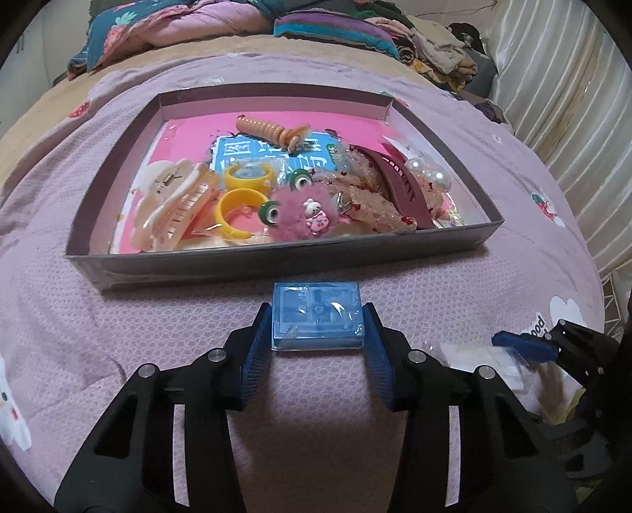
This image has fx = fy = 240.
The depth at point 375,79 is 43 cm.
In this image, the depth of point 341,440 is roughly 9 cm.
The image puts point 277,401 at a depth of 10 cm.
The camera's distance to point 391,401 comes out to 6 cm.
